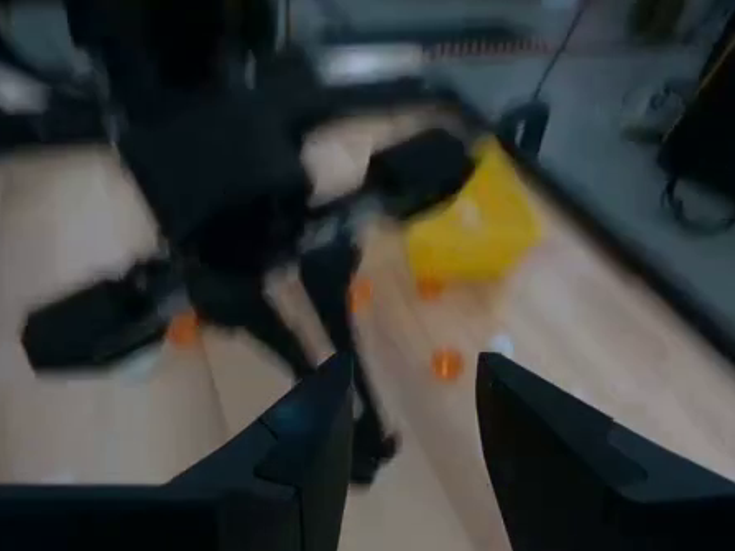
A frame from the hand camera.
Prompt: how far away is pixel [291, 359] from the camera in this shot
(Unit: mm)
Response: Roughly 214 mm from the viewpoint.

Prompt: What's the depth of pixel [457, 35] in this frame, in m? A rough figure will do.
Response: Its depth is about 3.21 m.

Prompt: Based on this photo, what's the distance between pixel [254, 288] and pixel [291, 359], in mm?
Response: Around 32 mm.

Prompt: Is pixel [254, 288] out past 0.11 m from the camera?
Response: yep

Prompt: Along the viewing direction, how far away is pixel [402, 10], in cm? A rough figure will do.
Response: I'd say 340 cm.

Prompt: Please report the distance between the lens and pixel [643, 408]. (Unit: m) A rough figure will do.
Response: Depth: 0.39 m.

